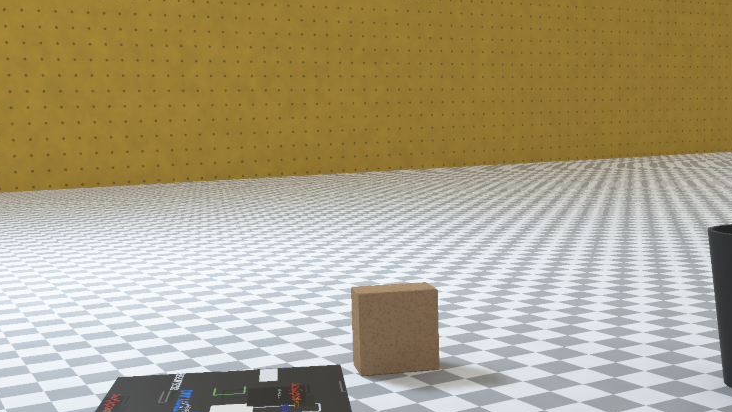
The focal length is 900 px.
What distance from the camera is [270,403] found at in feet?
1.541

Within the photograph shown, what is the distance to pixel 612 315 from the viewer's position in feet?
2.853

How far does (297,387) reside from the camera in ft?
1.632

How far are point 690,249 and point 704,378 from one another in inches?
26.85

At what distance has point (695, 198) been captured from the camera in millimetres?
2107

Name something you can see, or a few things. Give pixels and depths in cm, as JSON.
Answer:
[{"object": "box", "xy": [395, 328], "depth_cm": 68.6}]

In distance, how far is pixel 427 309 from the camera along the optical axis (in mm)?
689

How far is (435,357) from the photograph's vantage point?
0.694 metres

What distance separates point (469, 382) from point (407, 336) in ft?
0.199

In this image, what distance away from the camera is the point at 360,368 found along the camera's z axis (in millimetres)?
684

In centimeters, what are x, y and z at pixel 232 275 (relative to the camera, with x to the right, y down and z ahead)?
(-17.5, 9.1, 118.6)

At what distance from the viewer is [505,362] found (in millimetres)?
711

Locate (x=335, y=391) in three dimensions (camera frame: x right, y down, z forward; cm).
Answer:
(-1.6, 10.0, 48.7)
